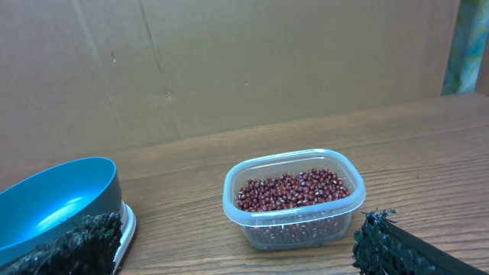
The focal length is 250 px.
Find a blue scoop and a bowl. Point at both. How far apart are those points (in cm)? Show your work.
Blue scoop: at (72, 191), depth: about 38.3 cm
Bowl: at (309, 225), depth: about 26.4 cm
Gap across the image: about 33.7 cm
Depth gap = 38.3 - 26.4 = 11.9 cm
Total distance = sqrt(gap across the image^2 + depth gap^2) = sqrt(33.7^2 + 11.9^2) = 35.7 cm
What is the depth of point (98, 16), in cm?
53.4
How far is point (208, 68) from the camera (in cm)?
58.5
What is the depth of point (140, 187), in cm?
47.8
